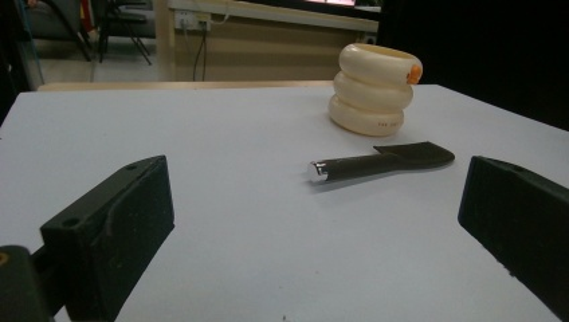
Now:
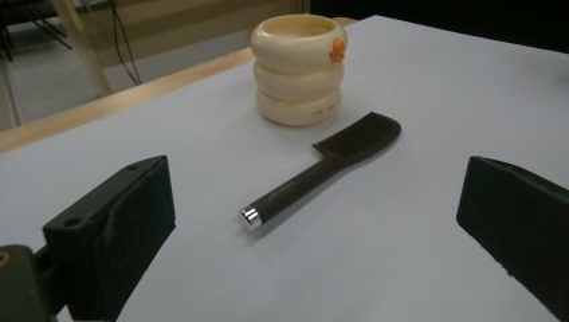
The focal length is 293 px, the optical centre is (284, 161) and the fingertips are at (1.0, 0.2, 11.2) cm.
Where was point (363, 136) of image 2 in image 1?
[419, 152]
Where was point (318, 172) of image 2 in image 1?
[381, 160]
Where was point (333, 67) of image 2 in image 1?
[405, 89]
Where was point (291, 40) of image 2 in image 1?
[377, 56]
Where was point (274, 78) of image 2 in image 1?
[352, 86]
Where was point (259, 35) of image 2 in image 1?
[348, 51]
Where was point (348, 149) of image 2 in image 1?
[406, 156]
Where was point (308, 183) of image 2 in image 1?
[370, 166]
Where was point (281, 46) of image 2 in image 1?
[367, 59]
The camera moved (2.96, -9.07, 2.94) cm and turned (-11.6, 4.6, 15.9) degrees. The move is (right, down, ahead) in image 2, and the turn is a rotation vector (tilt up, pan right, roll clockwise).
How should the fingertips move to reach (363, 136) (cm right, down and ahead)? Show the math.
In image 1: (419, 152)
Lens distortion: small
Corrected for the turn = (419, 152) rotated by (11.6, -4.6, -15.9) degrees = (380, 59)
Shift in y = 59 - 136 = -77 px
Pixels from centre = 59 - 161 = -102 px
Depth = (focal length · move down - pixels from centre · move ahead) / shift = (293 · (-9.07) - (-102) · 2.94) / (-77) = (-2657.51 - (-299.88)) / (-77) = -2357.63 / (-77) = 30.6 cm
Right of the camera = (x - centre x) · depth / focal length = (363 - 284) · 30.6 / 293 = 8.3 cm
Down from the camera = (y - centre y) · depth / focal length = (136 - 161) · 30.6 / 293 = -2.6 cm
Offset = (right, down, depth) - fingertips = (8.3, -2.6, 30.6) - (1.0, 0.2, 11.2) = (7.3, -2.8, 19.4) cm
Between the fingers? no
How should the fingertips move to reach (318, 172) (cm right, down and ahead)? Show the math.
In image 1: (381, 160)
Lens distortion: small
Corrected for the turn = (381, 160) rotated by (11.6, -4.6, -15.9) degrees = (346, 77)
Shift in y = 77 - 172 = -95 px
Pixels from centre = 77 - 161 = -84 px
Depth = (focal length · move down - pixels from centre · move ahead) / shift = (293 · (-9.07) - (-84) · 2.94) / (-95) = (-2657.51 - (-246.96)) / (-95) = -2410.55 / (-95) = 25.4 cm
Right of the camera = (x - centre x) · depth / focal length = (318 - 284) · 25.4 / 293 = 2.9 cm
Down from the camera = (y - centre y) · depth / focal length = (172 - 161) · 25.4 / 293 = 1.0 cm
Offset = (right, down, depth) - fingertips = (2.9, 1.0, 25.4) - (1.0, 0.2, 11.2) = (1.9, 0.8, 14.2) cm
Between the fingers? no
